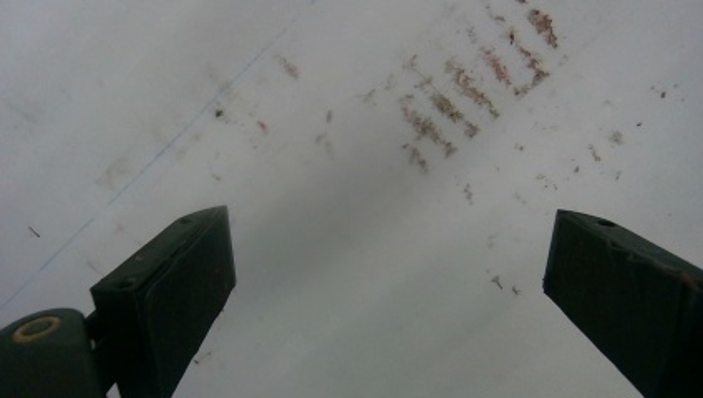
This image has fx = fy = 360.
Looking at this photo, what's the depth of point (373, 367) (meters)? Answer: Somewhere near 0.174 meters.
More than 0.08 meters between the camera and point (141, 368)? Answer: Nope
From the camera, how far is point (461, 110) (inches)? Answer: Looks like 5.6 inches.
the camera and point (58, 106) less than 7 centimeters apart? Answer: Nope
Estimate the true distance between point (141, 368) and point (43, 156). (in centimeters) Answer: It comes to 12.7 centimeters.
